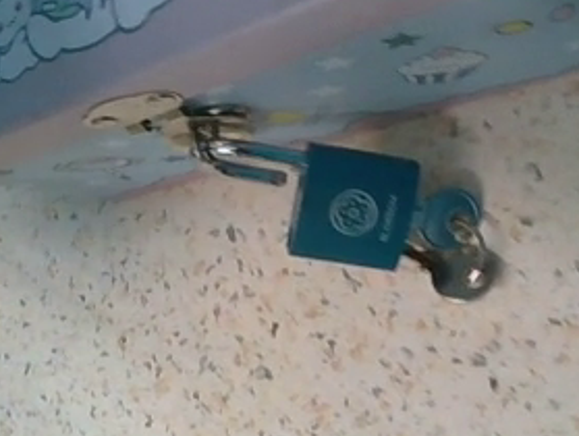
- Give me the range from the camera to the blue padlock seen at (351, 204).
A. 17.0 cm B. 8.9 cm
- A
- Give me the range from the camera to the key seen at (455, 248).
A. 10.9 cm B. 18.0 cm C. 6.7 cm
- B
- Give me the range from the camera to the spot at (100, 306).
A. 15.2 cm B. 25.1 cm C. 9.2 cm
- B
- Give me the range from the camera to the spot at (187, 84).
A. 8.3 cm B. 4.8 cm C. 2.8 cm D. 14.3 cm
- D
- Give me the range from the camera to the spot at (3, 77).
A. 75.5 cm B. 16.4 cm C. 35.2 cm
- B
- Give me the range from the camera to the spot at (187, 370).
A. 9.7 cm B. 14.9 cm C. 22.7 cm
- C
